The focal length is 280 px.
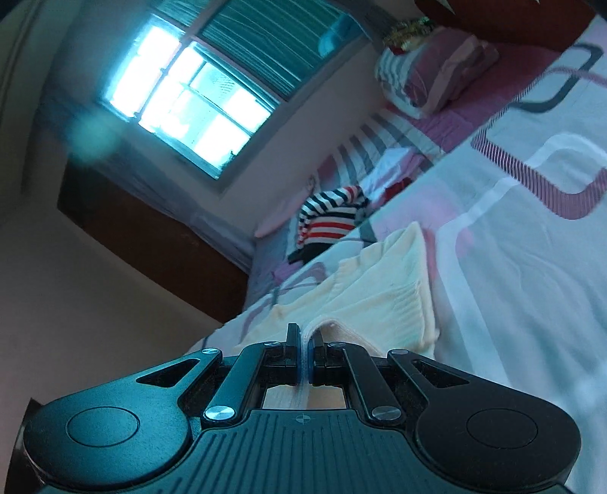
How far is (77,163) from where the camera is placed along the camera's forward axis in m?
1.676

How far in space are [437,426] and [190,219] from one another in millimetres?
2155

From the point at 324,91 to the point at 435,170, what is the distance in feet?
4.838

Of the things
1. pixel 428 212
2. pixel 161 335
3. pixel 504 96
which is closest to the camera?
pixel 428 212

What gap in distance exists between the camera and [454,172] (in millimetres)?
350

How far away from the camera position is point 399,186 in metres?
0.888

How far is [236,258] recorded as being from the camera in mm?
2121

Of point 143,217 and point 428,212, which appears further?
point 143,217

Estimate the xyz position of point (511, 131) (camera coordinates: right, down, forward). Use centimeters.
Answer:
(29.3, -19.1, 28.7)

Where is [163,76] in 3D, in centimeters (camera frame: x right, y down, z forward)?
(-99.7, -134.6, 150.3)

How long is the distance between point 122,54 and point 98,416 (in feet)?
7.995

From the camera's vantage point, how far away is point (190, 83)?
5.185 feet

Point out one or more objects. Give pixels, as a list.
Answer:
- bright window [190,110]

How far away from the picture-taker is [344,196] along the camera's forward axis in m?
0.915

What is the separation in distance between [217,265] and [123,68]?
5.985 feet

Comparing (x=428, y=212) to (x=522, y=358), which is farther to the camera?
(x=428, y=212)

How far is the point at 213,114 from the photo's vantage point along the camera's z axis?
1753 mm

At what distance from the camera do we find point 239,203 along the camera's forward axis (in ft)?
6.694
